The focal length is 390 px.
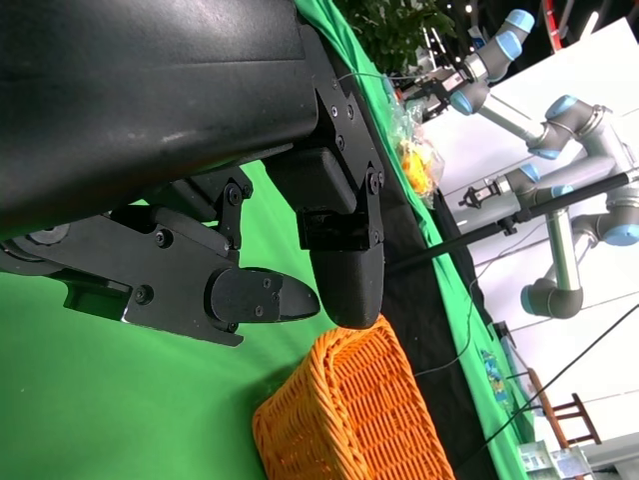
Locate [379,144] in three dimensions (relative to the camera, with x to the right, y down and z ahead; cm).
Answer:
(12.3, -21.9, 89.4)

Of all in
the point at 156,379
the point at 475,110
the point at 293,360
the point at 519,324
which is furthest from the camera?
the point at 519,324

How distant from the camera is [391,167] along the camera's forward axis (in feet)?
2.905

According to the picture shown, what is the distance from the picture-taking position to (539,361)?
5.971 ft

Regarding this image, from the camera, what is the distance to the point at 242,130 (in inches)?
3.10

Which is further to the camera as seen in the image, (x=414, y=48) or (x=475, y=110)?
(x=414, y=48)

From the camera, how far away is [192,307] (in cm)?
11.0

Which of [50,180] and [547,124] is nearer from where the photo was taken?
[50,180]

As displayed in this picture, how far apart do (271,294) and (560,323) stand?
2.009m

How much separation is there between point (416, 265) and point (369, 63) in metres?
0.606

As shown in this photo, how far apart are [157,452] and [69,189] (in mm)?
206

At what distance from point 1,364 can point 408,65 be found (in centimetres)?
427.8

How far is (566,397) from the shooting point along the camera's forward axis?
1766mm

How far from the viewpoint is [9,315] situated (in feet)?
0.591

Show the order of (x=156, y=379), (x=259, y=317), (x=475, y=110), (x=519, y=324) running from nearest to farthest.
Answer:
(x=259, y=317) < (x=156, y=379) < (x=475, y=110) < (x=519, y=324)

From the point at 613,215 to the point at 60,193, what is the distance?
5.845 feet

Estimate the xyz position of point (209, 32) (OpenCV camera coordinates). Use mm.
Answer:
(-21, -38, 71)

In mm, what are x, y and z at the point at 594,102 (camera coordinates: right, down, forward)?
(1155, -593, 1663)

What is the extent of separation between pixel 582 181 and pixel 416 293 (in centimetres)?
106.7

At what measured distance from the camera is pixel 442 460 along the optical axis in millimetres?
370

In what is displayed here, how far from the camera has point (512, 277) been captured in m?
1.850

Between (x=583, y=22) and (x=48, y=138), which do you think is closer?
(x=48, y=138)

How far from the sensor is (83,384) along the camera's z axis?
0.642 ft
